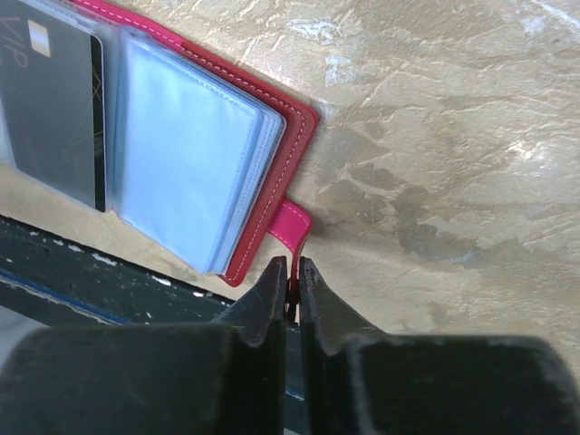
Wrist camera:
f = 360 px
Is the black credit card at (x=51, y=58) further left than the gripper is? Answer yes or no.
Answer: Yes
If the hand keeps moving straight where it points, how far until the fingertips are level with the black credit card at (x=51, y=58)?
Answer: 5.7 centimetres
